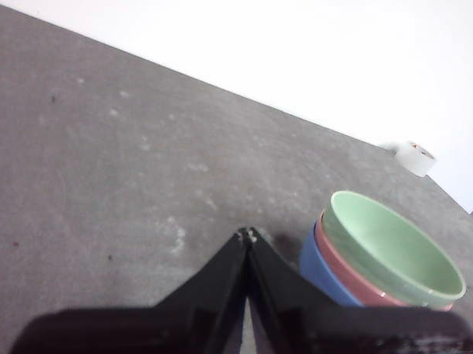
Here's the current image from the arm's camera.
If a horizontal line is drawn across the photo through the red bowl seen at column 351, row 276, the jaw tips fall above it.
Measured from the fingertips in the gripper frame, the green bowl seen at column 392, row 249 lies 0.17 m right, 0.17 m down and 0.25 m forward.
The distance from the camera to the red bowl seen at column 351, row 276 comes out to 0.31 m.
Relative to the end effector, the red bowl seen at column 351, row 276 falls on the right.
